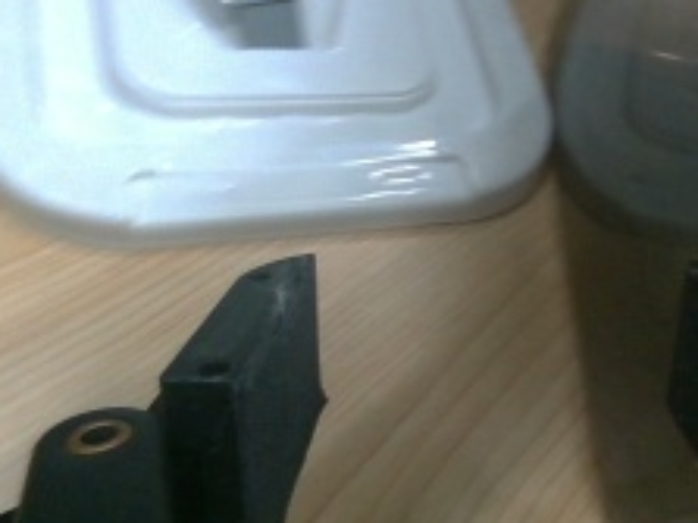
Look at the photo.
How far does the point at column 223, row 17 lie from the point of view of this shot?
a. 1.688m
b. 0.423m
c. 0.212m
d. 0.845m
c.
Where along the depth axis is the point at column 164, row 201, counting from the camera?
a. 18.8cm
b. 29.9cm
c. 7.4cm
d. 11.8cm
a.
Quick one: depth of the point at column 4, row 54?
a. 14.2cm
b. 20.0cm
b.
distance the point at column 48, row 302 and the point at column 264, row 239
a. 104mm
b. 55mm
b.
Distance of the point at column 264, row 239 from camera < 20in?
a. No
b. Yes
b.
